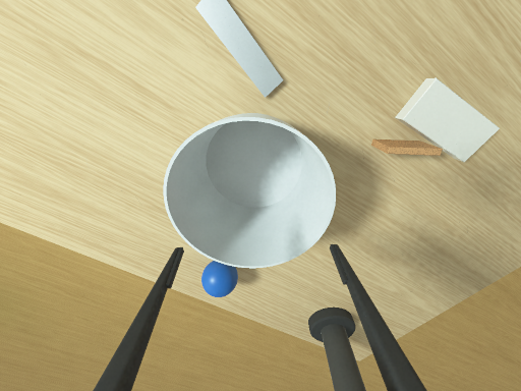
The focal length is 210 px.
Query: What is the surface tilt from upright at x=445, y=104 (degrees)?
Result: 90
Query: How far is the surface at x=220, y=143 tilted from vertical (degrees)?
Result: 90
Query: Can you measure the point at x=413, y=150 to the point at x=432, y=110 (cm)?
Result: 5
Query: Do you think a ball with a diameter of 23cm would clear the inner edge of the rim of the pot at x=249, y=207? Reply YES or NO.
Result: NO
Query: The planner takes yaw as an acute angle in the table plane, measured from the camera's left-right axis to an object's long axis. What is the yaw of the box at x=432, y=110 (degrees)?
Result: 29
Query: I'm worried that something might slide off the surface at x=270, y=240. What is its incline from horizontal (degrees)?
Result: 86
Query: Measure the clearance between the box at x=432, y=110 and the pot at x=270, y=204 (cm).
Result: 11
